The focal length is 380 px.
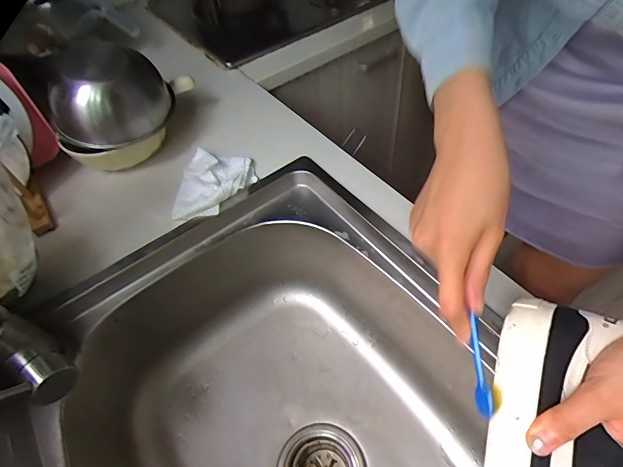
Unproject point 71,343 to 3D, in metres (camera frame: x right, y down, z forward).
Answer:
(-0.263, 0.121, 0.419)

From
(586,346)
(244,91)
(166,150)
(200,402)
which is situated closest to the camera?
(586,346)

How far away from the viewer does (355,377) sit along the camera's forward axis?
0.535 meters

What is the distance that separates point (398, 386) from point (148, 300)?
0.349 metres

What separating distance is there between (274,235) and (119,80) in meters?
0.276

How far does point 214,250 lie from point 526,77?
1.439 feet

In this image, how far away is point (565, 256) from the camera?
1.866 feet

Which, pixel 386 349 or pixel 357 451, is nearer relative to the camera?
pixel 357 451

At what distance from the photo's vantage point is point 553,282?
0.590 meters

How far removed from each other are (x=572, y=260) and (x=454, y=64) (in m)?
0.408

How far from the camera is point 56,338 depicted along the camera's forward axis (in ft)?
1.339

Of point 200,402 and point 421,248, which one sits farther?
point 200,402

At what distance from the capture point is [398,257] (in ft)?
1.449

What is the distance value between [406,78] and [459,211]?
74.0 cm

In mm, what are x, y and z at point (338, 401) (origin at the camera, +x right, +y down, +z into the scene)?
(37, 230, 522)

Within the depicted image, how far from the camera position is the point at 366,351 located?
550 mm

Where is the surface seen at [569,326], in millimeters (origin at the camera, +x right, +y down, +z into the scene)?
(194, 70, 286)

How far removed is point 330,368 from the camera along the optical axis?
1.787ft

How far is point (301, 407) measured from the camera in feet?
1.711

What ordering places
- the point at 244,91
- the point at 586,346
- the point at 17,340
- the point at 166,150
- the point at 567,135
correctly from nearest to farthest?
the point at 586,346 < the point at 17,340 < the point at 567,135 < the point at 166,150 < the point at 244,91

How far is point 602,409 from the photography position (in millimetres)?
253

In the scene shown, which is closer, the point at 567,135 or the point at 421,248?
the point at 421,248

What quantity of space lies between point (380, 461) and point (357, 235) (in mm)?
283
